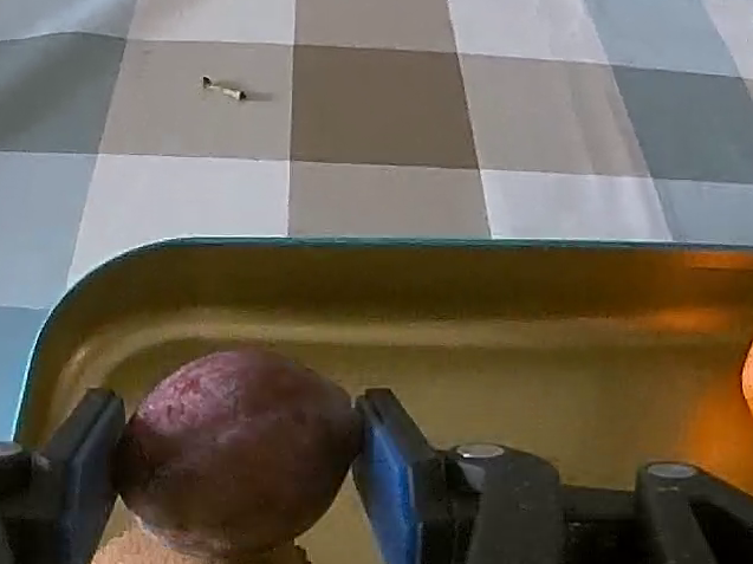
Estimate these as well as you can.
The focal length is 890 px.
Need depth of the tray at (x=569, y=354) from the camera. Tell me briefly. In this image, the depth of the tray at (x=569, y=354) is roughly 9.1 inches.
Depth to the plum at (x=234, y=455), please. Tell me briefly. The distance between the lens and the plum at (x=234, y=455) is 4.9 inches.
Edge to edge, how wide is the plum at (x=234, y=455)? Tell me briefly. A gripper closing on the plum at (x=234, y=455) needs an opening of about 1.3 inches.
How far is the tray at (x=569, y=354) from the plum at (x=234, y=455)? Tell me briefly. Measured in 3D, the distance from the tray at (x=569, y=354) to the plum at (x=234, y=455) is 5.5 inches.
